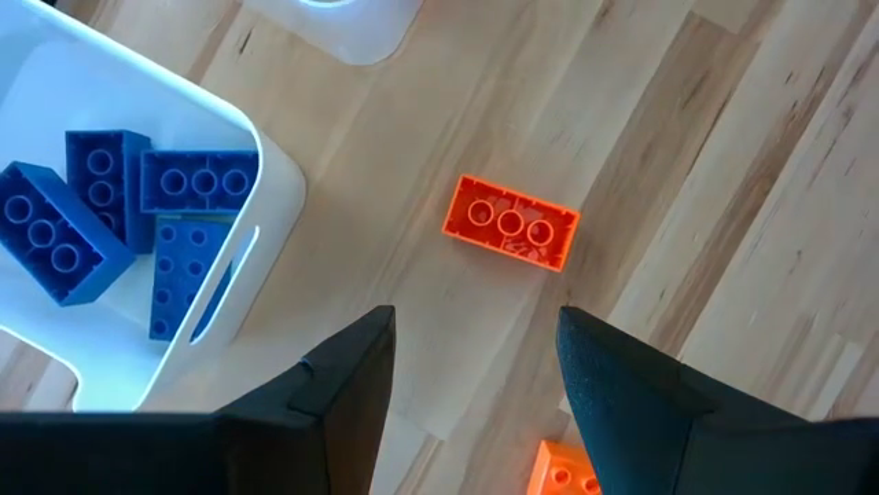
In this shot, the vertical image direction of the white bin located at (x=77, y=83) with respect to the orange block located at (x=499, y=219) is up.
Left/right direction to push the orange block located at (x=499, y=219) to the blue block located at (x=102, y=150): left.
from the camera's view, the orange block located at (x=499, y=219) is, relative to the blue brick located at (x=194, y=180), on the right.
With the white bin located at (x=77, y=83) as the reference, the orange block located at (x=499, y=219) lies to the right in the picture.
